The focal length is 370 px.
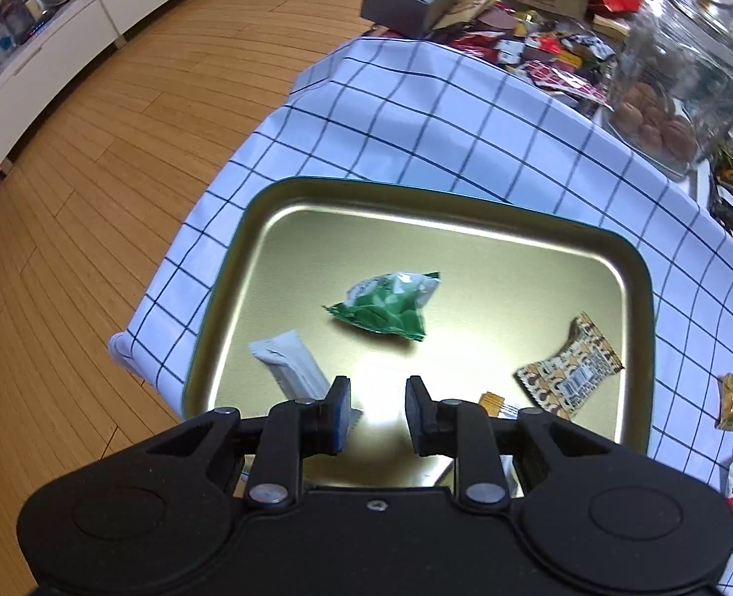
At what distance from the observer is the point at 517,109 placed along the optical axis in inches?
9.86

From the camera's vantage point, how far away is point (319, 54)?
2.692 ft

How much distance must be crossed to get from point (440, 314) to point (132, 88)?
1253mm

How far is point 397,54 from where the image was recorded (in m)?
0.275

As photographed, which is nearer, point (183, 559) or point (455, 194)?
point (183, 559)

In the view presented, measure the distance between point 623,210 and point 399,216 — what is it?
18.9 cm

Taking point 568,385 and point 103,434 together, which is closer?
point 568,385

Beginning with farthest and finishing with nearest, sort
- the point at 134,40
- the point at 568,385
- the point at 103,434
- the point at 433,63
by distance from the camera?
1. the point at 134,40
2. the point at 103,434
3. the point at 433,63
4. the point at 568,385

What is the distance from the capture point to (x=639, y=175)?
228 millimetres

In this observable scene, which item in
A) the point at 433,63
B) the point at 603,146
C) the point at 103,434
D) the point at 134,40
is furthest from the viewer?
the point at 134,40

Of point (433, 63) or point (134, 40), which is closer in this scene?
point (433, 63)

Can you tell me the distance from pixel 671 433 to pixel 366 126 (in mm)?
355

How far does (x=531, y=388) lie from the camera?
0.217 meters

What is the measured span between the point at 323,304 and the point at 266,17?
3.981ft

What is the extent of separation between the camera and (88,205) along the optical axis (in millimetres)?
711

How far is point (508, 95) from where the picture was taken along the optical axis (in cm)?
24.9

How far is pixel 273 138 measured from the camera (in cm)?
30.5

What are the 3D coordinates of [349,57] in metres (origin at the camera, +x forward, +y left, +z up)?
(0.290, 0.018, 0.223)

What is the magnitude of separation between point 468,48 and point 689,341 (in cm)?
34.4

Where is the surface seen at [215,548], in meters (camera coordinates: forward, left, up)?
(0.043, 0.023, -0.038)

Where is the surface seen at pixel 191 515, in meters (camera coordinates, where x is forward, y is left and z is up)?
(0.049, 0.030, -0.037)

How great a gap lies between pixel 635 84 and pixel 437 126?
0.679ft

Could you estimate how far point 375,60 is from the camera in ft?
0.935
